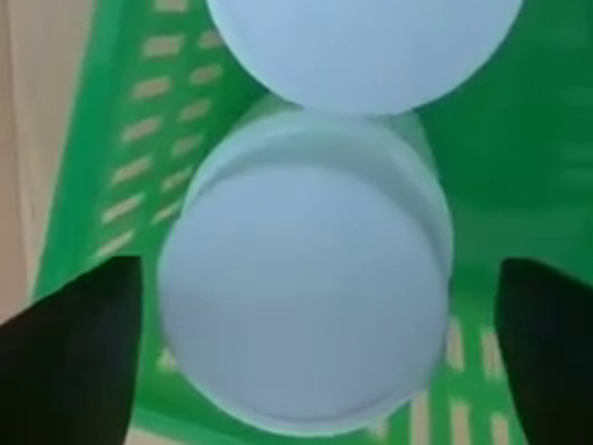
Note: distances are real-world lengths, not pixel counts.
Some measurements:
Question: how far between the spot at column 49, row 39 and the spot at column 582, row 259
Answer: 11.8 cm

Question: Looking from the camera, how much further away is the spot at column 582, row 259 than the spot at column 381, row 318?
Answer: 7.2 cm

Question: What is the depth value of the spot at column 352, row 192?
Answer: 8.8 cm

Question: I'd like the distance from the camera to the spot at column 262, row 8.
Answer: 8.4 cm

